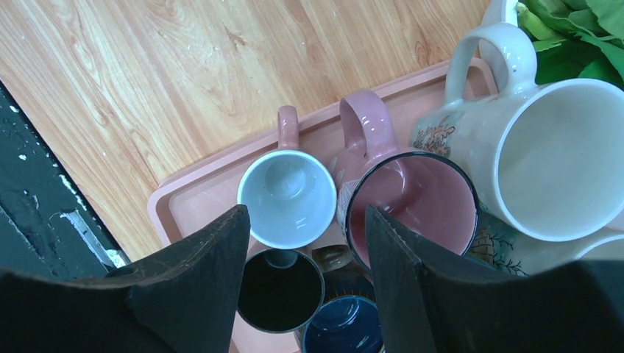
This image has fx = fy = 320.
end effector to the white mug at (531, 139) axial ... 0.097 m
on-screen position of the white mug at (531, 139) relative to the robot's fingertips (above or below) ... above
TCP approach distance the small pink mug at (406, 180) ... 0.106 m
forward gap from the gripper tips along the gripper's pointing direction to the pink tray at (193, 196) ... 0.093 m
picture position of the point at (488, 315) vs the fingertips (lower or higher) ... lower
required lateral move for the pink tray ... left
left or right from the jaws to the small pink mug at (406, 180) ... right
